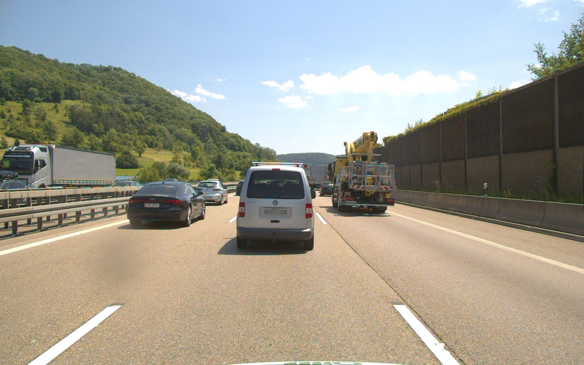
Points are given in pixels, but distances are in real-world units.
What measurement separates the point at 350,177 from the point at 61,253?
1537cm

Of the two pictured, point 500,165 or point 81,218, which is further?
point 500,165

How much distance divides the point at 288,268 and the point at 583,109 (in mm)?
14019

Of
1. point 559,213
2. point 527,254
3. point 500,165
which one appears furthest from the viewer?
point 500,165

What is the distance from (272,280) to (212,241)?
4.81 m

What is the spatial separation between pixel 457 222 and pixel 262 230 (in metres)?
11.2

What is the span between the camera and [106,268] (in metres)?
8.39

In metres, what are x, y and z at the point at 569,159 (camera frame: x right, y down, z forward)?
(10.12, -0.70, 18.21)

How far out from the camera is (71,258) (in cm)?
938

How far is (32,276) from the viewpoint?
24.9 feet

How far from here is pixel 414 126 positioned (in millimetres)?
40517

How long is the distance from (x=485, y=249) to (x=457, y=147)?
66.8ft

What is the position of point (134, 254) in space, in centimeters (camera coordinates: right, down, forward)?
(-329, 145, 995)

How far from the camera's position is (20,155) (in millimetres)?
37370

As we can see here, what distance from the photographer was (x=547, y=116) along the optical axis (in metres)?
19.7

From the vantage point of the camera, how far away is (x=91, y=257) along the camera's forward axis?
9.50m

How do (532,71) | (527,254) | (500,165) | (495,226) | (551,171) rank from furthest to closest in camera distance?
1. (500,165)
2. (532,71)
3. (551,171)
4. (495,226)
5. (527,254)

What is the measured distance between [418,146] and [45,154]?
29351mm

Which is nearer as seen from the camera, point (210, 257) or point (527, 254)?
point (210, 257)

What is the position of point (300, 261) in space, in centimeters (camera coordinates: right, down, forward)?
(7, 151, 955)

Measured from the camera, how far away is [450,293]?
694cm

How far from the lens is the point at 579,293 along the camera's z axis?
6854 millimetres

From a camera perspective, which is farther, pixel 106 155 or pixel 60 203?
pixel 106 155
